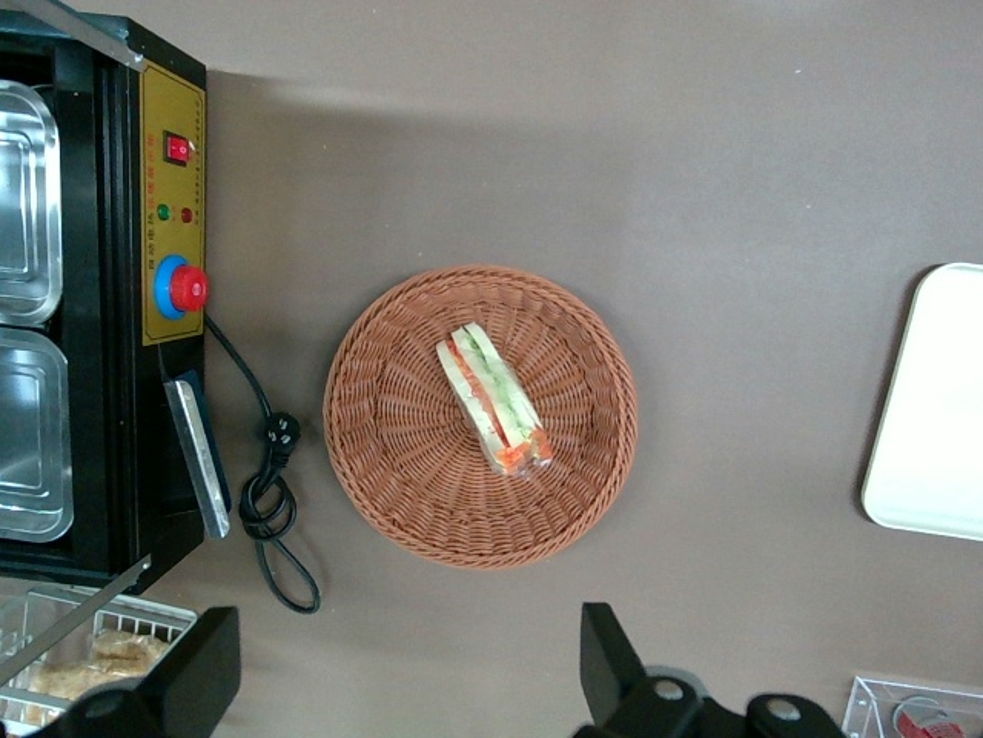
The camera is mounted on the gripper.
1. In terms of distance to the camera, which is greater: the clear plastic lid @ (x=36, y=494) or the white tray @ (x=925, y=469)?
the white tray
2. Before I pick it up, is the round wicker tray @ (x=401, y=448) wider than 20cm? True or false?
true
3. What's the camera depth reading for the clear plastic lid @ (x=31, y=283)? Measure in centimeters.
about 46.8cm
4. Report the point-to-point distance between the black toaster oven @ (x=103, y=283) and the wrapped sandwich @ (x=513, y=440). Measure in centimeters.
about 34.7cm
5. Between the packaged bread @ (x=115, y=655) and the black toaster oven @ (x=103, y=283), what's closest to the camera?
the black toaster oven
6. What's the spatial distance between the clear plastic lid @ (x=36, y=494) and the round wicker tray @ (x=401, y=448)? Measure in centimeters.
about 31.6cm
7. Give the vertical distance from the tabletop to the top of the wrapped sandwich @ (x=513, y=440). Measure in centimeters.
about 13.3cm
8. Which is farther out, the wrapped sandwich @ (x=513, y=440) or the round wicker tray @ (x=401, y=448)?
the round wicker tray
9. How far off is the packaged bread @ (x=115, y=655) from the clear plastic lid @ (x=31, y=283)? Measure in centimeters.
about 41.5cm
